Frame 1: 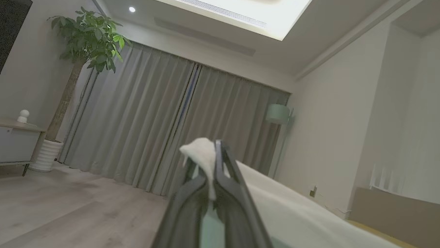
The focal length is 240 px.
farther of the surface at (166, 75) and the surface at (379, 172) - The surface at (166, 75).
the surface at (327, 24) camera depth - 2.4 meters.
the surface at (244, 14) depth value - 2.9 meters.
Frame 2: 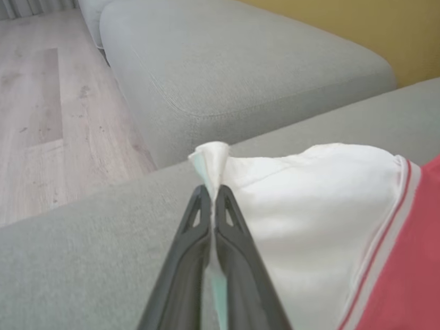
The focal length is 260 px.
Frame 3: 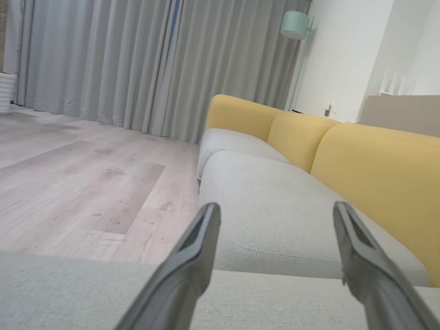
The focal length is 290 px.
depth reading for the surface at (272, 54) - 3.6 meters.
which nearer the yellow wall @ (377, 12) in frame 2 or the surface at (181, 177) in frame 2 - The surface at (181, 177) in frame 2.
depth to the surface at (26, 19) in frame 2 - 2.5 meters.
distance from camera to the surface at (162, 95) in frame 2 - 0.5 meters.
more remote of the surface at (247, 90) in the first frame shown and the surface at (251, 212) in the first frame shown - The surface at (247, 90) in the first frame shown.
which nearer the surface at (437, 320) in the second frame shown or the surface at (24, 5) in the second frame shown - The surface at (437, 320) in the second frame shown.
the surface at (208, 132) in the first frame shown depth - 3.5 meters.
